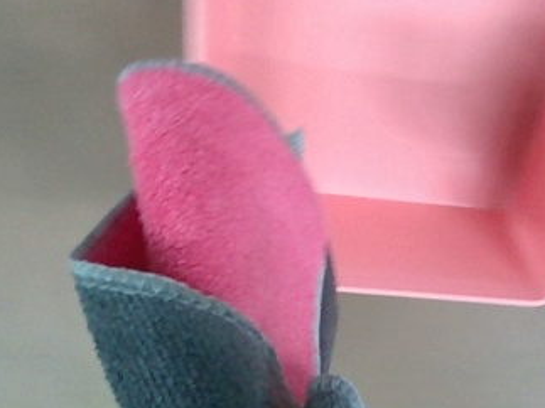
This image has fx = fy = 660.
I'd like to know which is nearer the camera: pixel (x=532, y=376) or pixel (x=7, y=110). Pixel (x=7, y=110) is closer.
